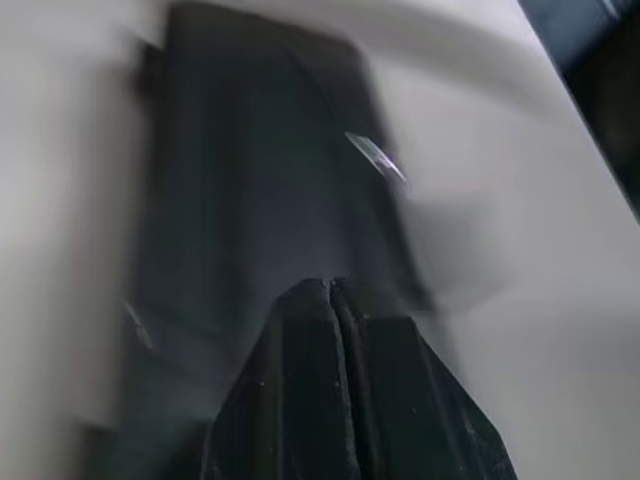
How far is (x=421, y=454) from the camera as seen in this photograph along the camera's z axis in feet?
0.199

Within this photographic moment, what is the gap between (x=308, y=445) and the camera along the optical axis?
0.060 metres

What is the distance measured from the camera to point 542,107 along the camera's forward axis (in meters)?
0.342

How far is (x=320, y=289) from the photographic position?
0.082 m

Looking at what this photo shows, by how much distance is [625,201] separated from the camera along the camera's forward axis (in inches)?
12.32

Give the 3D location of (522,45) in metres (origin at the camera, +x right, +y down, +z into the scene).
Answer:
(0.125, -0.121, 0.391)

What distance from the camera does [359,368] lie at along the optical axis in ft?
0.225

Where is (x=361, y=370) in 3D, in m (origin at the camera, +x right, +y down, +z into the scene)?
(0.004, 0.014, 0.068)

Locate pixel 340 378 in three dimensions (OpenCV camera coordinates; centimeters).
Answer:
(0.2, 1.5, 6.8)

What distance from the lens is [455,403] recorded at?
0.067 m

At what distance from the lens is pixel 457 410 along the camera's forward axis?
0.067 meters

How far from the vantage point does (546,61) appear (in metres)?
0.391
